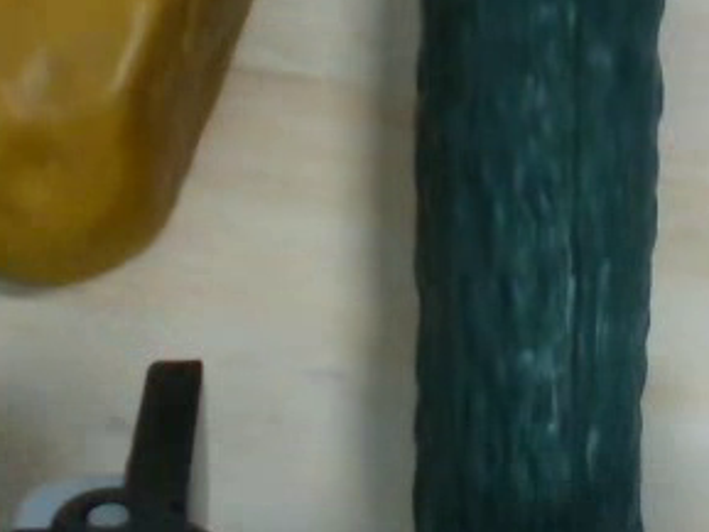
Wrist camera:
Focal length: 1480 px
From the look of it, the long dark green cucumber at pixel 540,131 is 22.6 cm from the camera.
In this image, the depth of the yellow-brown potato at pixel 47,6 is roughly 22.0 cm.
The real-world distance between the long dark green cucumber at pixel 540,131 and the yellow-brown potato at pixel 47,6 is approximately 7.7 cm.
Relative to the camera, the spot at 366,305 sits at a depth of 25.9 cm.
Going straight from the spot at 366,305 to the spot at 442,136 covers 3.9 cm.
From where the picture was taken, the spot at 484,204 is about 22.7 cm away.
